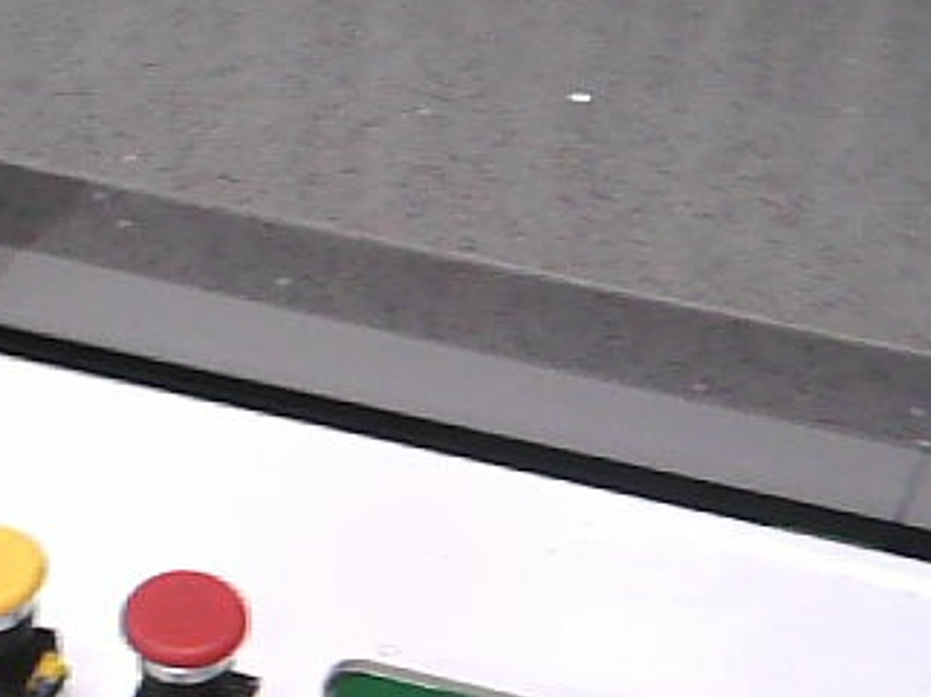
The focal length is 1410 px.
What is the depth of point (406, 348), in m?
0.573
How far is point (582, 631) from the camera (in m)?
0.526
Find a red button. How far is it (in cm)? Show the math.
Location: (183, 617)
Edge pixels: (125, 618), (247, 618)
Apparent size = 247 − 125 = 122 px
Real size ≈ 3.5 cm
Distance = focal length × real size ÷ apparent size = 1410 × 3.5 ÷ 122 = 40.5 cm
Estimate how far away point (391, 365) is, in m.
0.583
